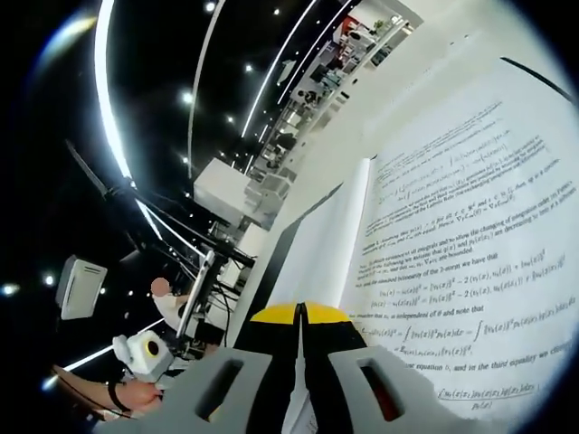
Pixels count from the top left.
1. Could you tell me how far apart the spot at pixel (270,253) and the spot at pixel (223,186) really are in meters?
4.27 metres
2. Which of the spot at pixel (278,295) or the spot at pixel (433,278) is the shorter distance from the camera?
the spot at pixel (433,278)
3. If you measured straight from the spot at pixel (433,278) to the spot at pixel (189,160) with a ruler, what would you get in meters?
4.57 metres
